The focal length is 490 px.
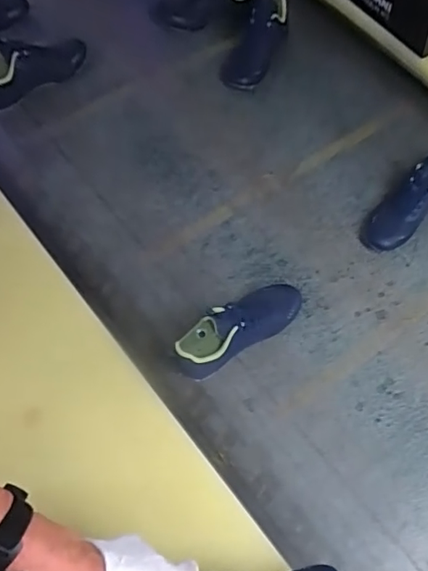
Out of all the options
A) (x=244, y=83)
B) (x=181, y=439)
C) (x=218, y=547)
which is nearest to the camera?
(x=218, y=547)

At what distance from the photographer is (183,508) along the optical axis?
22.95 inches

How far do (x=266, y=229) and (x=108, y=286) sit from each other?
0.281 meters

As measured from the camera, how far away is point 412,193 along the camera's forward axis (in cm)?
84.7

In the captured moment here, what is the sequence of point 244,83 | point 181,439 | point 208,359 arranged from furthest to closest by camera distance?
point 244,83
point 208,359
point 181,439

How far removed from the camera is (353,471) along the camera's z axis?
63.9 centimetres

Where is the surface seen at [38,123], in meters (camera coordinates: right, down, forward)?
(-0.318, -0.286, 1.091)

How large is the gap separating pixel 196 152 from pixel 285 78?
0.246 metres

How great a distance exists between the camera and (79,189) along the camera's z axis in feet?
3.299

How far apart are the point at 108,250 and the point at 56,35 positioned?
60.2 centimetres

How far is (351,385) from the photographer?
28.20 inches

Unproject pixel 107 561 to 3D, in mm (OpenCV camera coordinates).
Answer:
(-96, 245, 419)

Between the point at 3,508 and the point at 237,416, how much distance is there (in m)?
0.372

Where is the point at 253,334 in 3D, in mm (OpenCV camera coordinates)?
(60, 77, 736)

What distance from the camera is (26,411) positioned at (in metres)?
0.711

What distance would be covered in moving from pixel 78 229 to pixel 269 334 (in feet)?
1.291

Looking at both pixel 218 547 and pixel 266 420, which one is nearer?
pixel 218 547

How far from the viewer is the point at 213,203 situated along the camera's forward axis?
0.938 metres

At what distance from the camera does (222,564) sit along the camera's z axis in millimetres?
527

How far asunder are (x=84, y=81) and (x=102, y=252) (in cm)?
42.1

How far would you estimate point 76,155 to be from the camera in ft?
3.406

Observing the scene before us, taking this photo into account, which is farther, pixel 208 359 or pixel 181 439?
pixel 208 359
